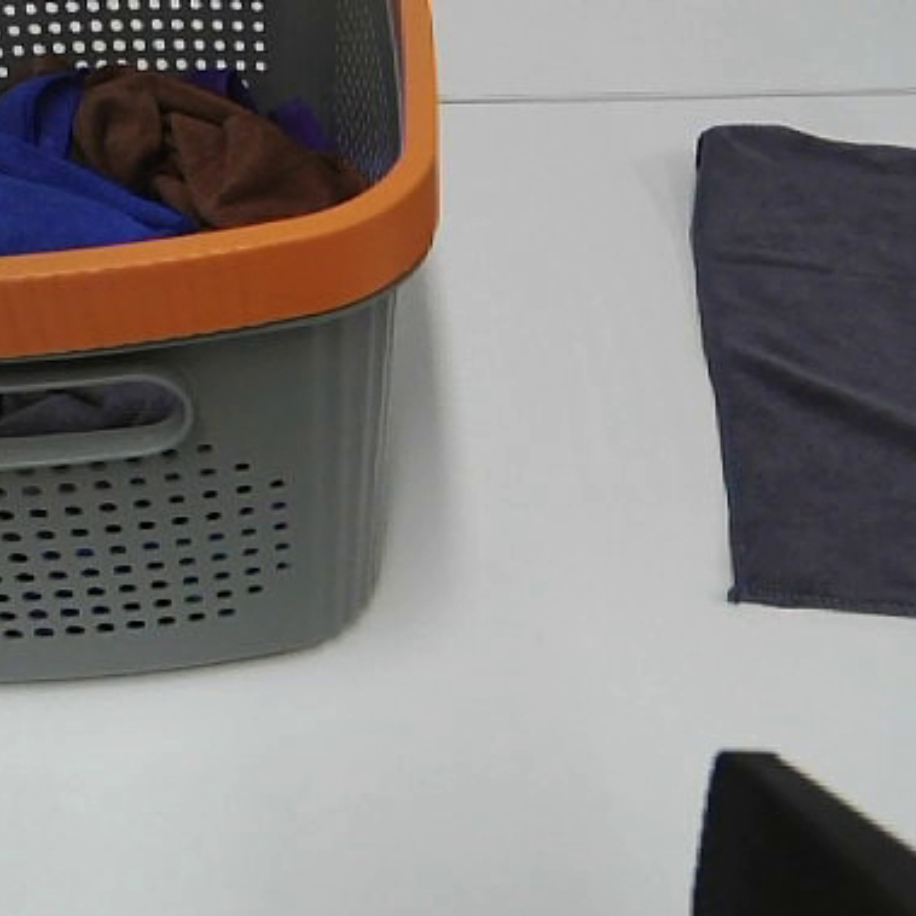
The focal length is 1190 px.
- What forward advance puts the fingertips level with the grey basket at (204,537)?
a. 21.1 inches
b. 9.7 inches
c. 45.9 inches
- b.
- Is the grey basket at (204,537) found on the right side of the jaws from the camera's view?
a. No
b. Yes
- a.
